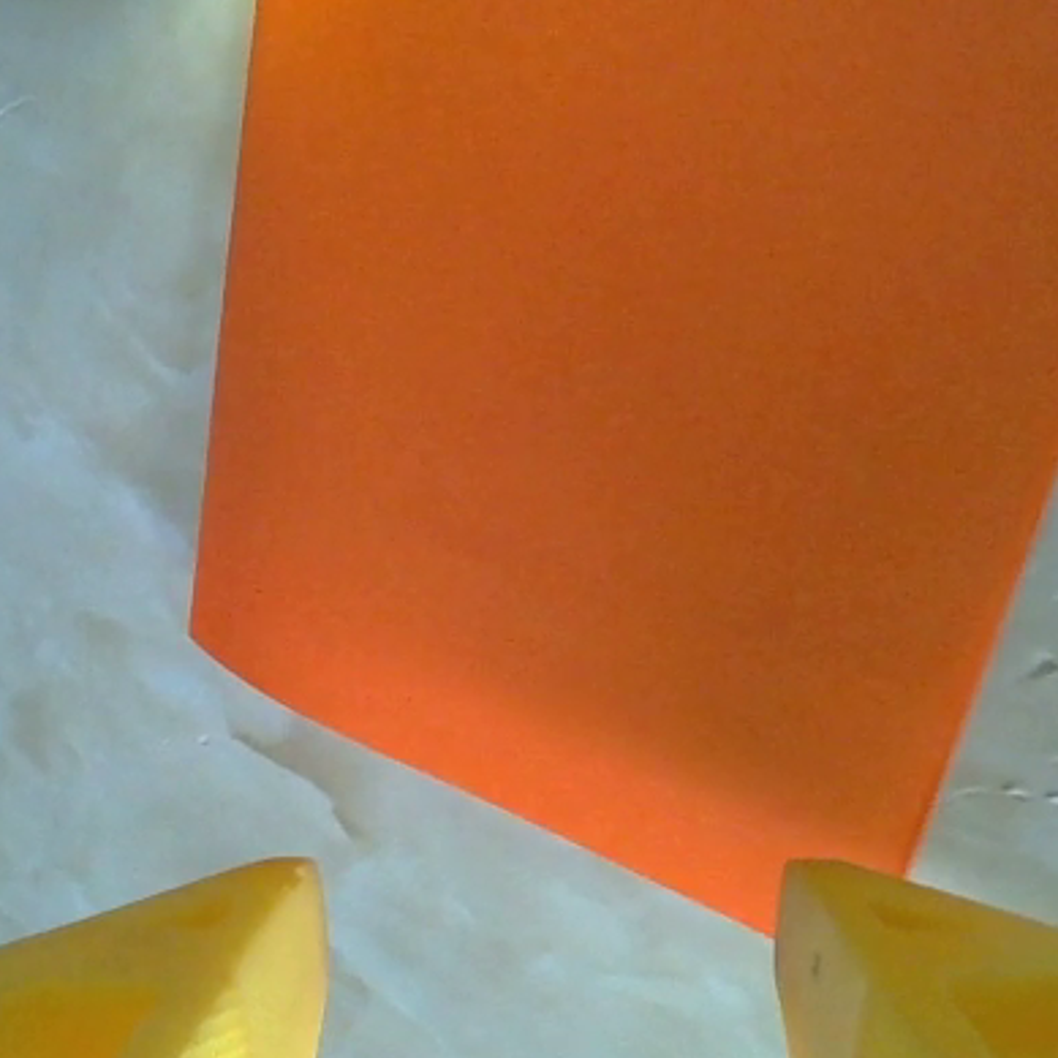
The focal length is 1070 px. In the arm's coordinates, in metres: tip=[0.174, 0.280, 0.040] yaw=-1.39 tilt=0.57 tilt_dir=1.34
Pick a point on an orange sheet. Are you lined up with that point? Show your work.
Orange sheet: at (700, 186)
Spot straight below the gripper: (693, 769)
Error right in the picture ≈ -0.001 m
Error up in the picture ≈ 0.062 m
Picture right, in the arm's axes = (cos(yaw), sin(yaw)) = (cos(-1.39), sin(-1.39)) = (0.180, -0.984)
Picture up, in the arm's axes = (-sin(yaw), cos(yaw)) = (0.984, 0.180)
Move = error right · picture right + error up · picture up = -0.001 · (0.180, -0.984) + 0.062 · (0.984, 0.180) = (0.061, 0.012) m
Goal = tip + move = (0.174, 0.280) + (0.061, 0.012) = (0.235, 0.292) m
Distance to move = √(0.061² + 0.012²) = 0.062 m
Lined up (within 0.02 m)? 0.062 ≥ 0.02, so no
